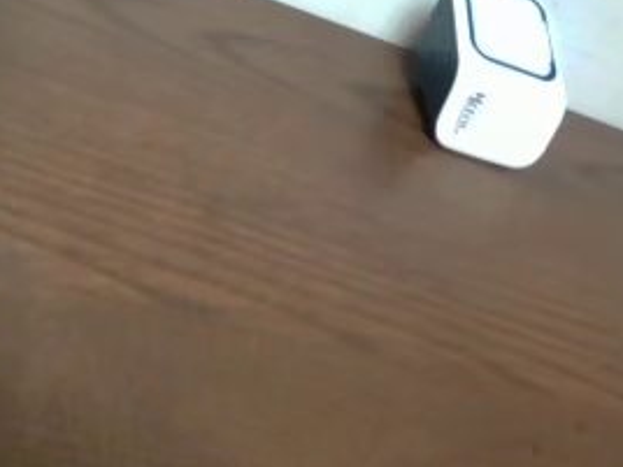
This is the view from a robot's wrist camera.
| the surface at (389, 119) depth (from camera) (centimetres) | 52.7 |
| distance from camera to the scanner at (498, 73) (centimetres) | 49.9 |
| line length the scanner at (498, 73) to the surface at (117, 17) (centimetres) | 24.9 |
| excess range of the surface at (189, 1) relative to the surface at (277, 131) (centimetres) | 7.9 |
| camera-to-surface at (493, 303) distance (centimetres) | 41.5 |
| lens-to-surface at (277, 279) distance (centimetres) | 35.9 |
